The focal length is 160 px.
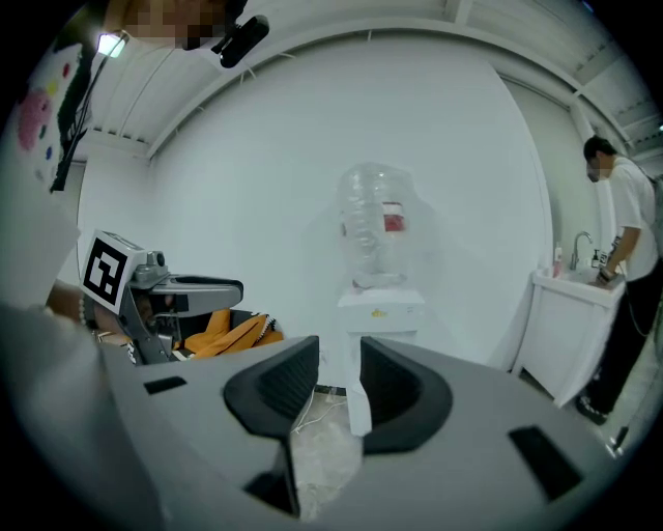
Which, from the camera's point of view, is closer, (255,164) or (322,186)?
(322,186)

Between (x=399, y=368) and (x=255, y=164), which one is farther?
(x=255, y=164)

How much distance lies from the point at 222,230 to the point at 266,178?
51.5cm

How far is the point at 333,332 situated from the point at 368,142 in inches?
42.20

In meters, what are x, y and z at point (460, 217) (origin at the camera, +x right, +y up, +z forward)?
(0.622, 0.228, 0.638)

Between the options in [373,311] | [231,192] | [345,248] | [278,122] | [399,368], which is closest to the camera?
[399,368]

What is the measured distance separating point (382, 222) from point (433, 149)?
0.582 m

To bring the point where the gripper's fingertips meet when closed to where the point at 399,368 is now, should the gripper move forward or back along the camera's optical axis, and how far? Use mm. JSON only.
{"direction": "back", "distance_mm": 39}

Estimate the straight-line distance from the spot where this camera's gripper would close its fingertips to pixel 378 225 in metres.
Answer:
0.457

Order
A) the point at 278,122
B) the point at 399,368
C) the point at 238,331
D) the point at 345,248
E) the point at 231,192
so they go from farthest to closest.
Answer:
1. the point at 231,192
2. the point at 278,122
3. the point at 238,331
4. the point at 345,248
5. the point at 399,368

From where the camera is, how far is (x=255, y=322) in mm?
807

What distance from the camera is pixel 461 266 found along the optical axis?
2.182ft

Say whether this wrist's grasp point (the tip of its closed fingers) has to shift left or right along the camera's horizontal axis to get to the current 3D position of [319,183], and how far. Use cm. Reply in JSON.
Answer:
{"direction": "left", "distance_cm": 7.6}

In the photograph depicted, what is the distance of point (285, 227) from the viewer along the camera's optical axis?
0.863 metres

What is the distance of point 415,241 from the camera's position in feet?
2.333

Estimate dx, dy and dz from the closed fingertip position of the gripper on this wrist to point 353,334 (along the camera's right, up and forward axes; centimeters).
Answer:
(7.5, -20.6, 42.9)

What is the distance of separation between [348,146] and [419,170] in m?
0.388

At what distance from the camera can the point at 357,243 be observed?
535mm

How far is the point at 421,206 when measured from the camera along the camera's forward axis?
0.683m

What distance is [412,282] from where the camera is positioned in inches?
29.07

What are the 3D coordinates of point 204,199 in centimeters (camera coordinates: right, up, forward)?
(-109.0, 53.1, 103.0)

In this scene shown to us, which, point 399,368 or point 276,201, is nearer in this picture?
point 399,368

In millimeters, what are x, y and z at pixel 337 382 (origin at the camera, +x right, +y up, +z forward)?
(15, -812, 916)

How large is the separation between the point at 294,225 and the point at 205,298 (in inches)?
29.84

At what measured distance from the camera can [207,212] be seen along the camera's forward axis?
102.8 centimetres

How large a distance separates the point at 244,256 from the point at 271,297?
32.9 centimetres

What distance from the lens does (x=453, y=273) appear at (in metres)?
0.680
